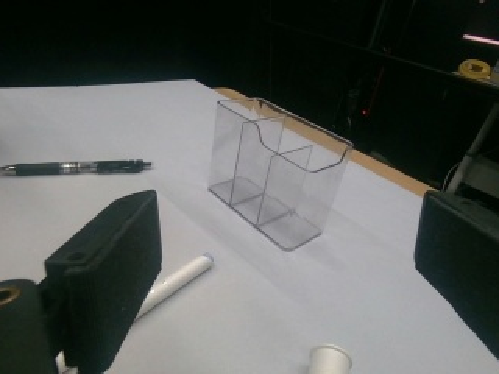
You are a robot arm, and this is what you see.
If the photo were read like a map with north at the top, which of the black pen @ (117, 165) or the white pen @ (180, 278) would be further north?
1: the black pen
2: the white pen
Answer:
1
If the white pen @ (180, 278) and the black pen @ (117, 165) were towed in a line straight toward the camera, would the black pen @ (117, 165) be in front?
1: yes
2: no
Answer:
2
